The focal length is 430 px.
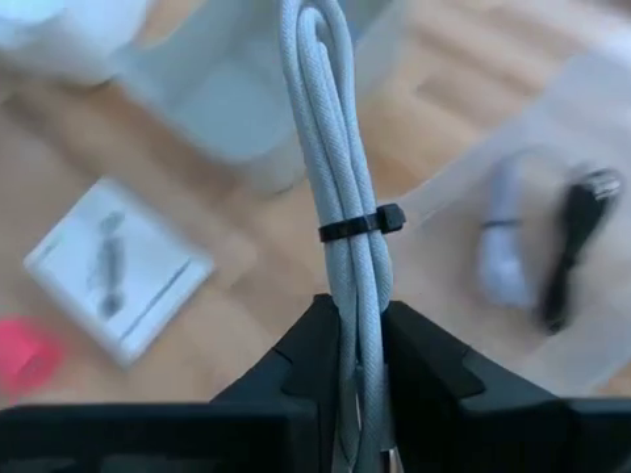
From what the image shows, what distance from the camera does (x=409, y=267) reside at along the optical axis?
0.307 metres

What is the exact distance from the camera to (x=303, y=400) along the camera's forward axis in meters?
0.059

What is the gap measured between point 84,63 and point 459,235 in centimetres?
33.1

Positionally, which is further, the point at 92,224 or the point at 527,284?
the point at 92,224

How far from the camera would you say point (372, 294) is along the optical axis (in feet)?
0.295

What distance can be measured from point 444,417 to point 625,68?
0.393m

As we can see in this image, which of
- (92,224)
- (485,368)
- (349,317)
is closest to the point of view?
(485,368)

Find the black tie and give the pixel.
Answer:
(356,227)

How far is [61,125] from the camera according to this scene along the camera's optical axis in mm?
370

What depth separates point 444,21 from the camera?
366 millimetres

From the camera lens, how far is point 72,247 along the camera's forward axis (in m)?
0.317

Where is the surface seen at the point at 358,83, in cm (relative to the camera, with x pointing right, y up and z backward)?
(3.1, 11.2, -31.3)

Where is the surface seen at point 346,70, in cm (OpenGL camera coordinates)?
(0.7, 3.8, -9.8)

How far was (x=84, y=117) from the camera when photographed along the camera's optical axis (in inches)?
14.56

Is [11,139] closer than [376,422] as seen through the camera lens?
No

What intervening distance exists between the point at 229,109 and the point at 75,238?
0.156 meters

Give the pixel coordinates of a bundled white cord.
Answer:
(334,146)

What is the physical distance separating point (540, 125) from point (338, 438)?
32.2cm

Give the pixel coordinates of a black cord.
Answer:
(571,250)

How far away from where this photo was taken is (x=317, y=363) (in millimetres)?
70
